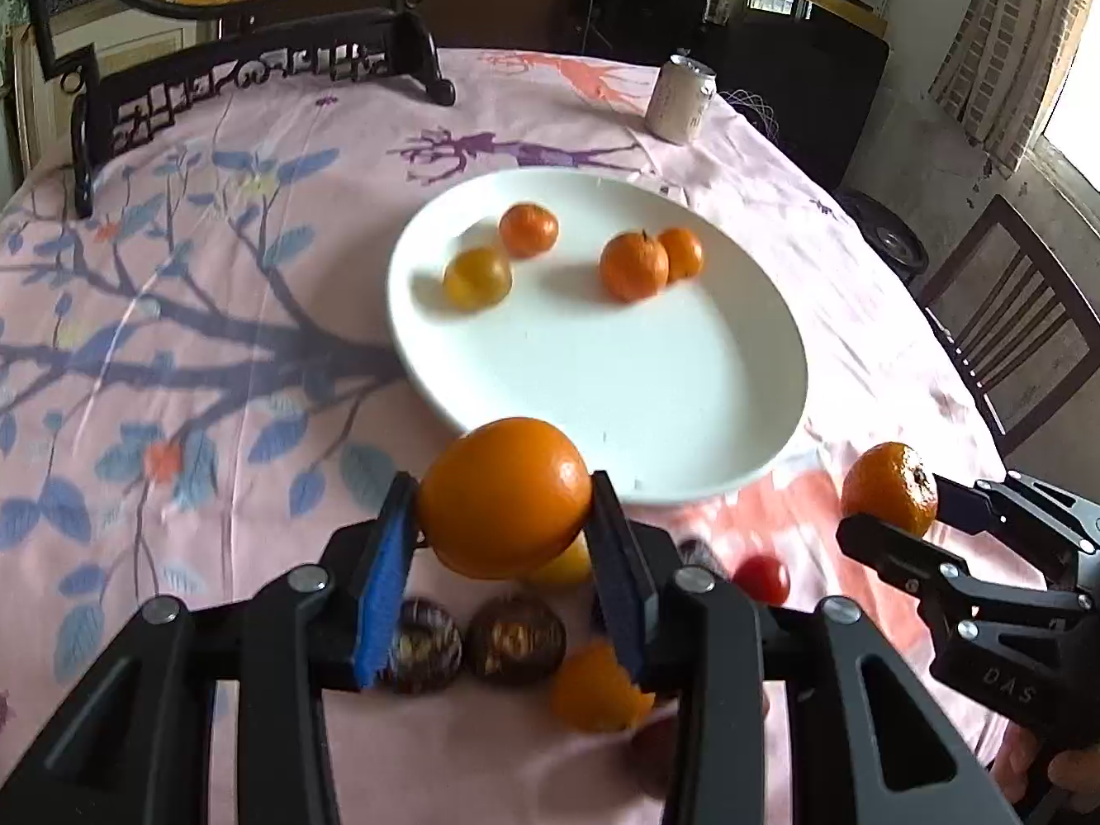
**Tell me the distance from the camera to the orange seen at (505, 499). In m, please.**
Depth: 0.10 m.

**Grasp planning: width of the orange seen at (505, 499), in m?**
Something like 0.04 m.

**What distance separates the white plate from the camera, in m?**
The camera is 0.28 m from the white plate.

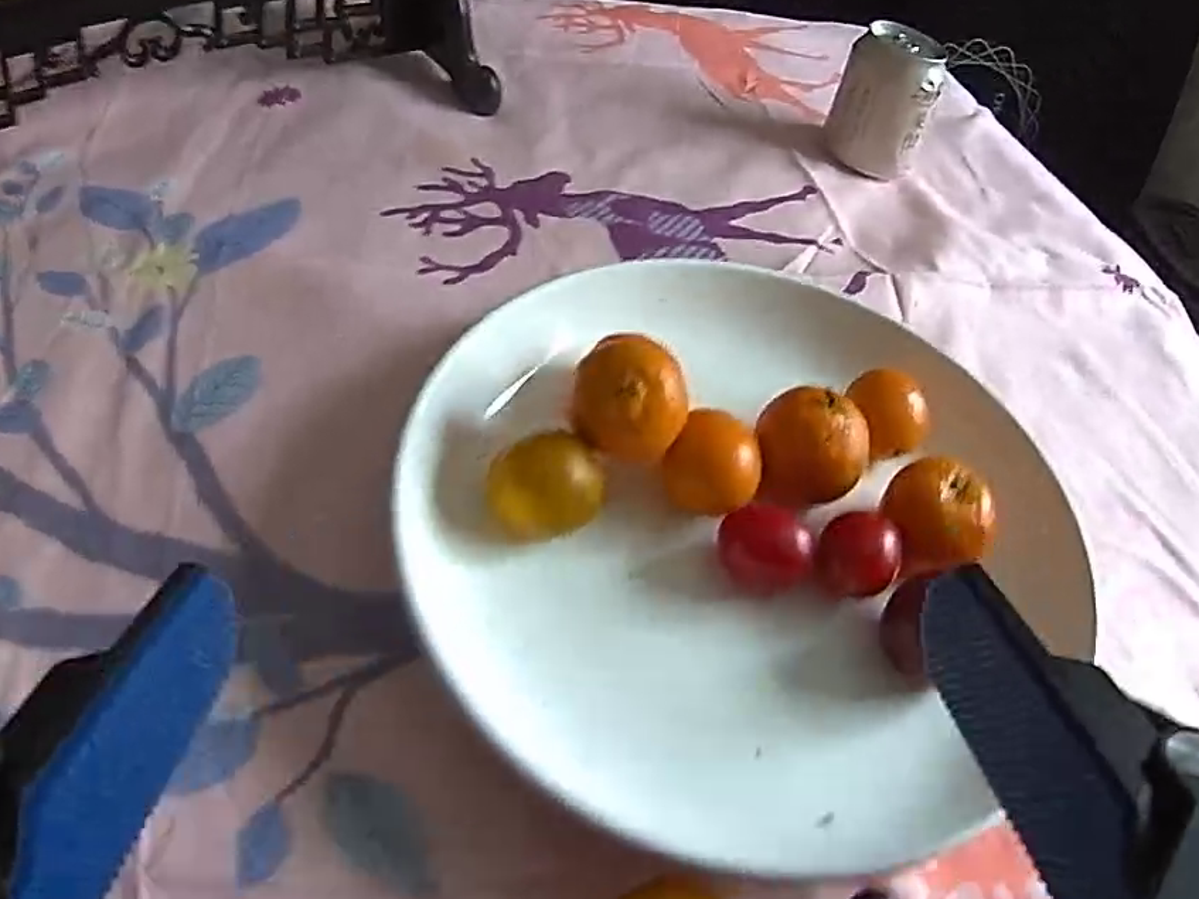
**Tell me the distance from the camera to the drink can. In m, please.**
Depth: 0.49 m.

**Grasp planning: width of the red tomato seen at (759, 545), in m?**
Something like 0.03 m.

**What distance separates the white plate from the camera, in m?**
The camera is 0.25 m from the white plate.

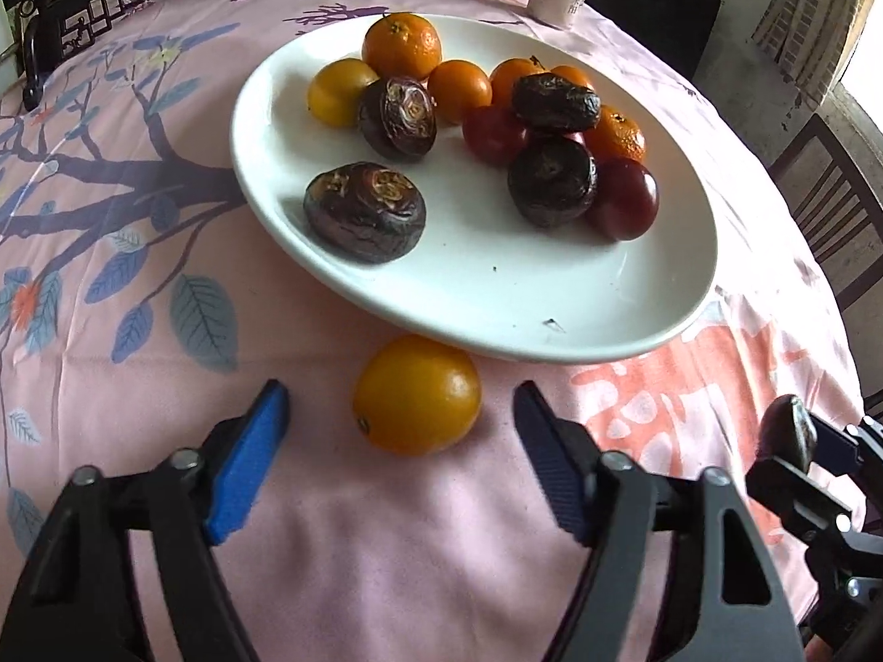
**Tell me the distance from the camera to the oblong dark fruit seen at (367, 210). In m, please.**
Depth: 0.12 m.

**Grasp planning: width of the oblong dark fruit seen at (367, 210), in m?**
Something like 0.04 m.

**What distance separates the orange seen at (418, 393) from the camera, in m?**
The camera is 0.10 m from the orange seen at (418, 393).

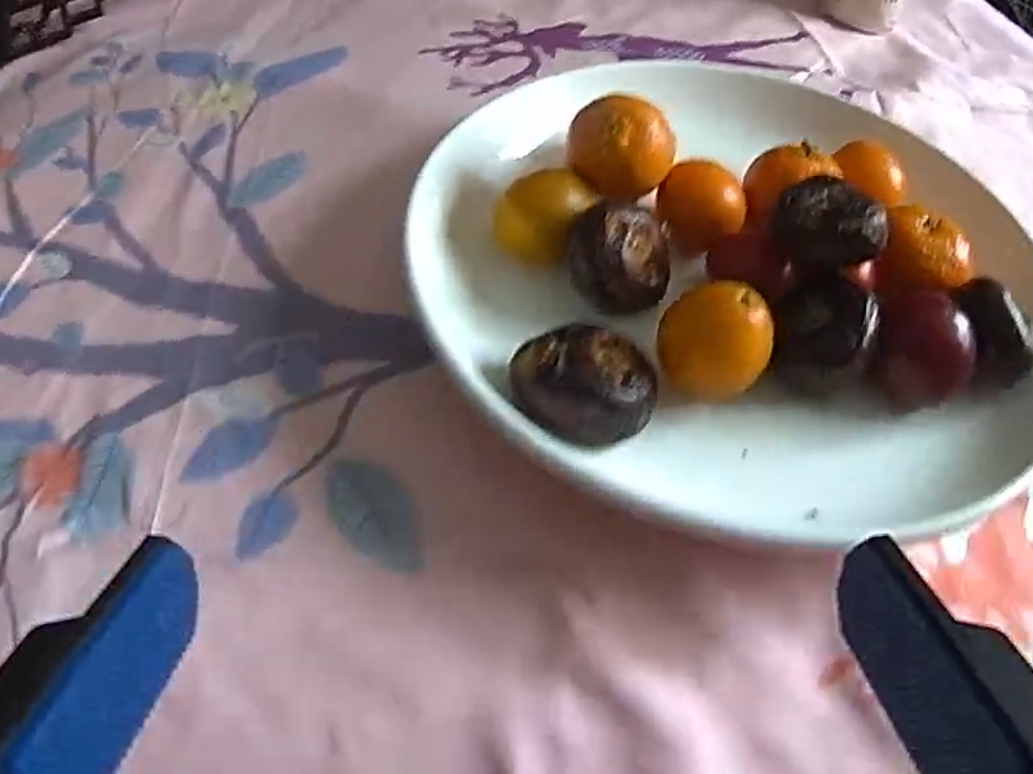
**Tell me the distance from the camera to the white plate. In m, please.**
Depth: 0.24 m.

**What distance separates the orange seen at (719, 330) from the camera, in m?**
The camera is 0.24 m from the orange seen at (719, 330).

